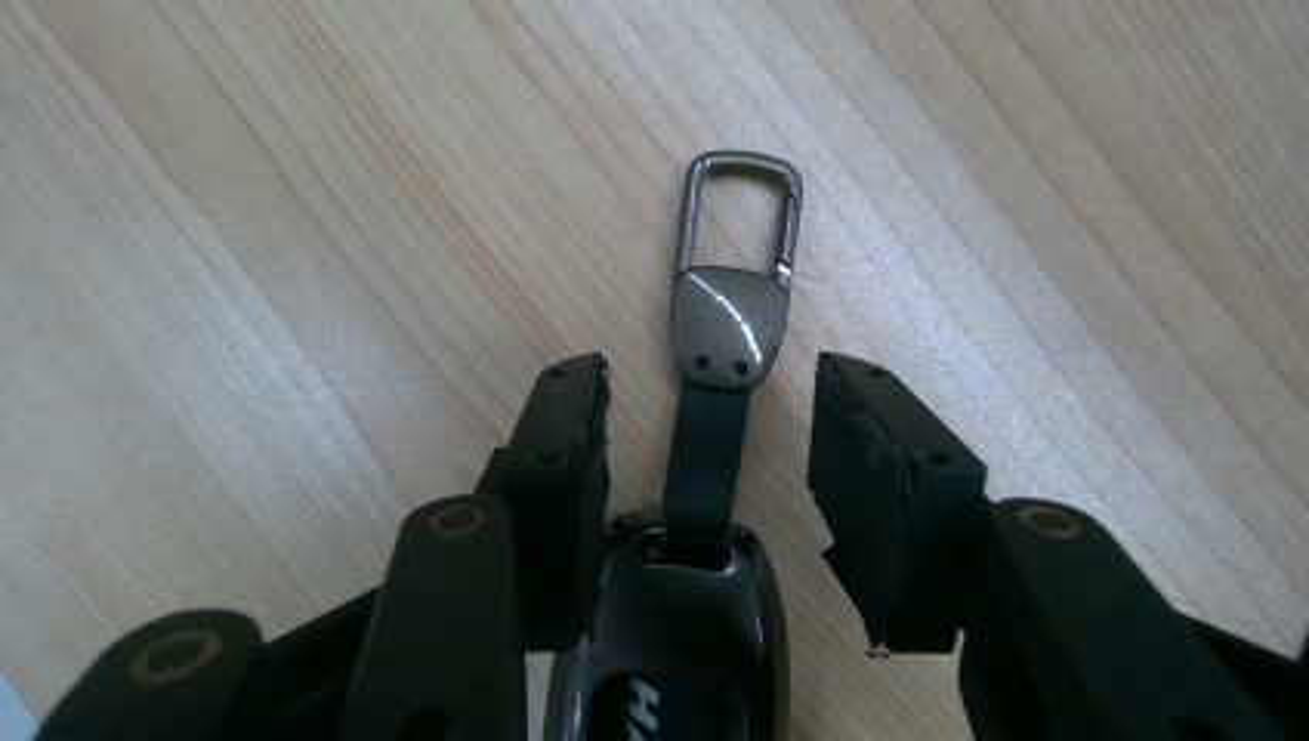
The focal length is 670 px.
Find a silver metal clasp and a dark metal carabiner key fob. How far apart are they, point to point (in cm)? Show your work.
Silver metal clasp: at (730, 301), depth ≈ 11.7 cm
Dark metal carabiner key fob: at (674, 671), depth ≈ 10.9 cm
Offset across the image ≈ 6.2 cm
Depth offset = 11.7 - 10.9 = 0.8 cm
Straight-line distance = sqrt(offset across the image^2 + depth offset^2) = sqrt(6.2^2 + 0.8^2) = 6.3 cm
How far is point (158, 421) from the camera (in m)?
0.131
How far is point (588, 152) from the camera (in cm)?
12.6
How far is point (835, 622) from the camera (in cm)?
12.7
